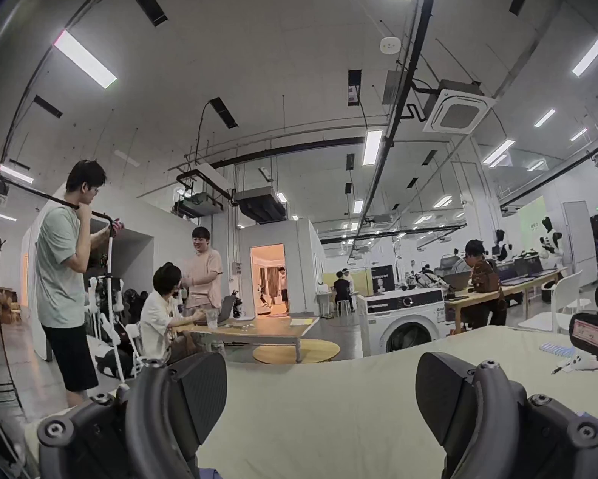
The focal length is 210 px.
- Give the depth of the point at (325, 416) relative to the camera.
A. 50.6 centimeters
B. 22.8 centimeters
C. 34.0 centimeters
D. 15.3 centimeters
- A
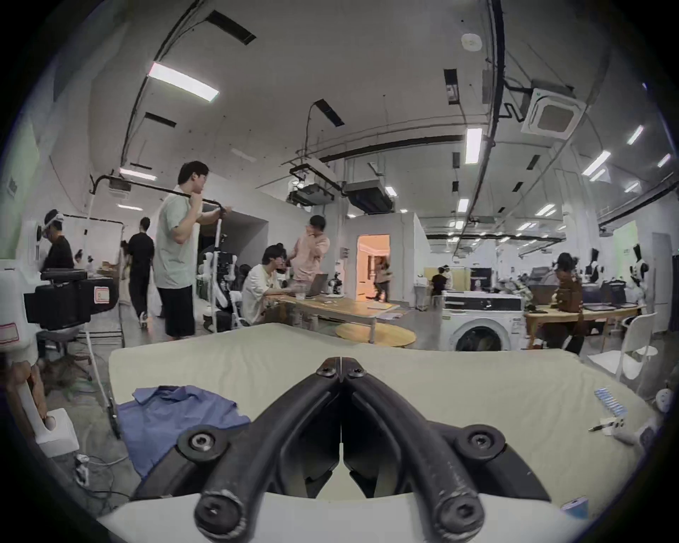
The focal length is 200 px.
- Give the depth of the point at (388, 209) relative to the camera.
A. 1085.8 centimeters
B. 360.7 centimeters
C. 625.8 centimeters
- C
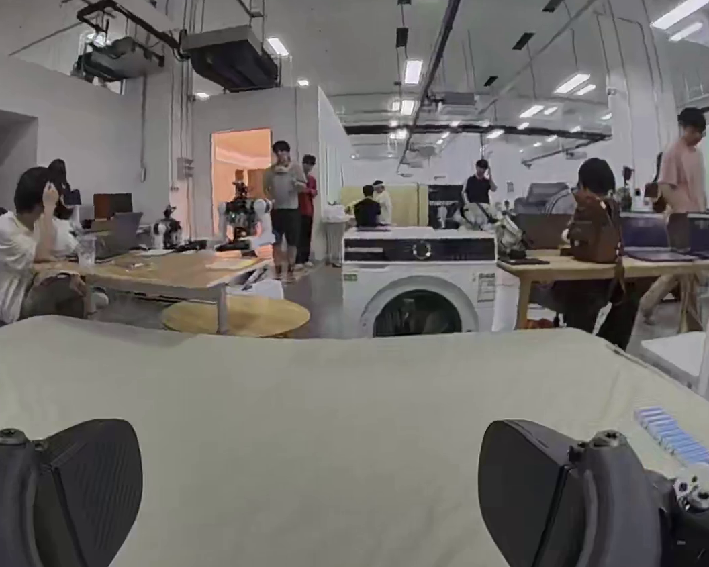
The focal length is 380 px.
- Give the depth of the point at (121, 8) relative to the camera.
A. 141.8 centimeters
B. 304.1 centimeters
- B
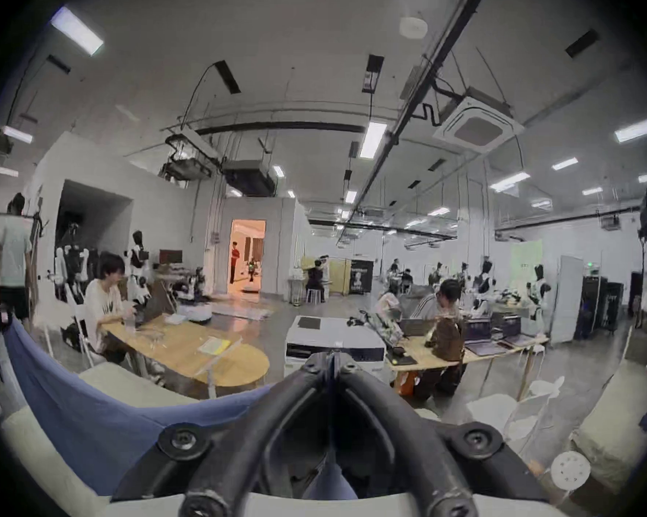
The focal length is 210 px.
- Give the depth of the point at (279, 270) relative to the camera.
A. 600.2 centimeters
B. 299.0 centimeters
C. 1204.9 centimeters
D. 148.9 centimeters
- A
